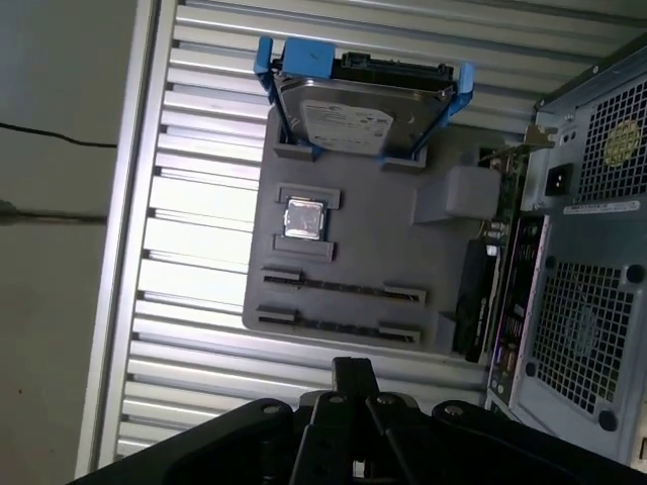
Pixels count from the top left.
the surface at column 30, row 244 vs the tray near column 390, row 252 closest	tray near column 390, row 252
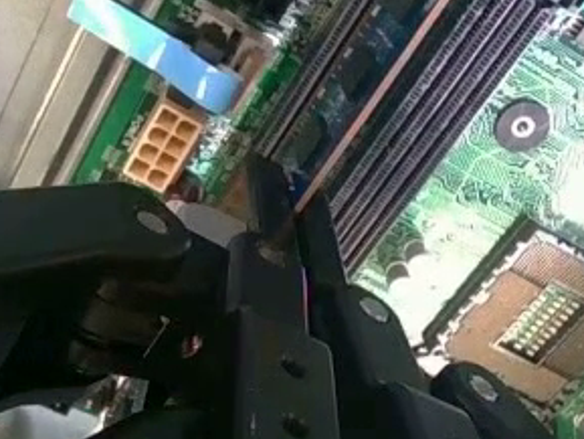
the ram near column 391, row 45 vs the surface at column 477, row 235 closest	ram near column 391, row 45
